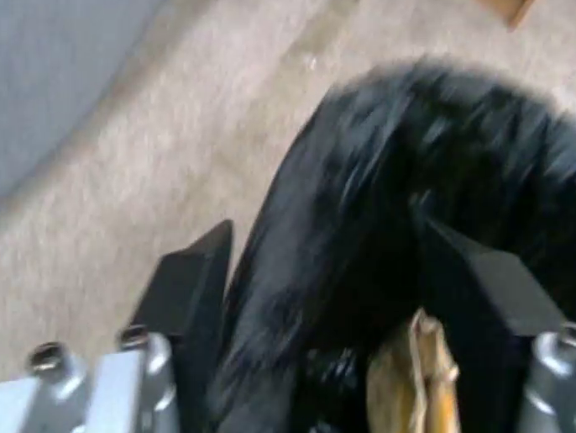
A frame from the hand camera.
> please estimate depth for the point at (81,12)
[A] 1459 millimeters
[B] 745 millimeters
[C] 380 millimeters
[C]
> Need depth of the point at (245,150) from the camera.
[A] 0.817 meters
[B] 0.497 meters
[B]
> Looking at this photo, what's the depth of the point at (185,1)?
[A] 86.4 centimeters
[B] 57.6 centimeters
[B]
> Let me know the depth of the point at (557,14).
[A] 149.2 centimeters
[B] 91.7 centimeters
[B]
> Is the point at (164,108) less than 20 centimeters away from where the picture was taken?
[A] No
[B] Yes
[A]
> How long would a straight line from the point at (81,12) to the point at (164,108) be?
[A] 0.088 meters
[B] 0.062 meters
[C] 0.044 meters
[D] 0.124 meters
[D]
